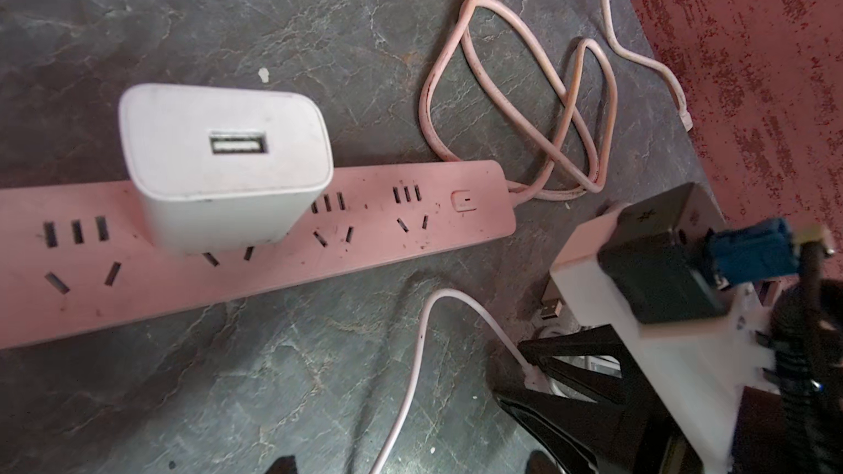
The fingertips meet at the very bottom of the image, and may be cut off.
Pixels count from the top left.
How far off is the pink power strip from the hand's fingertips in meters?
0.124 metres away.
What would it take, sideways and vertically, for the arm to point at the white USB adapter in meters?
I'd say 0.044 metres left and 0.068 metres up.
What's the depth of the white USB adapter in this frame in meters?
0.088 metres or so.
